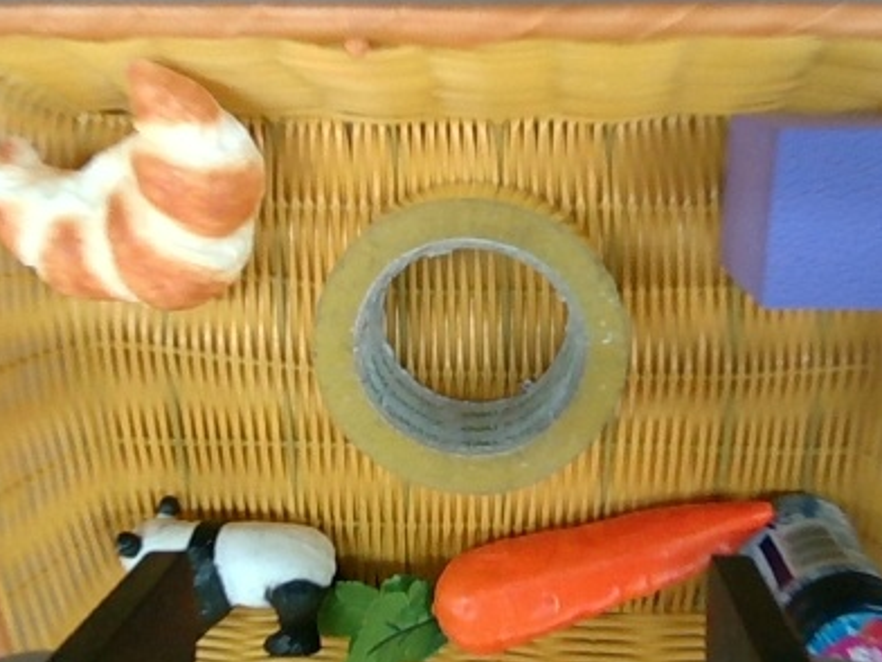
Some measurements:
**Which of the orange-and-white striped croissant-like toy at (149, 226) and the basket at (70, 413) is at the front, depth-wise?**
The orange-and-white striped croissant-like toy

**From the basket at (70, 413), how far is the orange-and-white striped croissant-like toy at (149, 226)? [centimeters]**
10.9 cm

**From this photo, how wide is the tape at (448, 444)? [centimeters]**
11.1 cm

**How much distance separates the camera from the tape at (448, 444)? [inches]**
12.7 in

